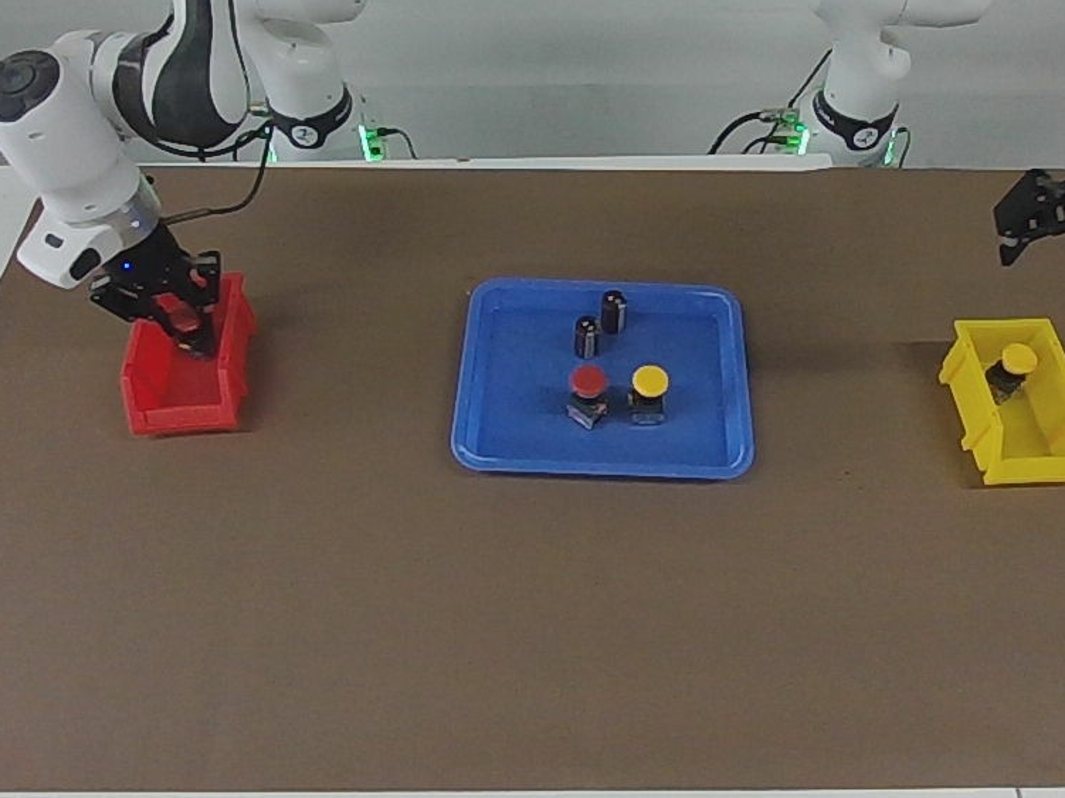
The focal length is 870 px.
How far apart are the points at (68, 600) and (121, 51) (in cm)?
53.9
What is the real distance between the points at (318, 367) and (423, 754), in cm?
45.8
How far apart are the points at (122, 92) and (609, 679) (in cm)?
70.2
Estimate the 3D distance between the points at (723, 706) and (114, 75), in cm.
80.3
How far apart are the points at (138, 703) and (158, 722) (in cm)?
3.0
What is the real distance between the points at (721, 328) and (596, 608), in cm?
38.3
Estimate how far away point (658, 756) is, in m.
0.799
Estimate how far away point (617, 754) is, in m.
0.798
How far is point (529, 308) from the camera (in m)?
1.098
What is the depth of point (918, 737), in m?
0.810
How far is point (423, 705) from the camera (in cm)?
82.4
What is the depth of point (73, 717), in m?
0.810
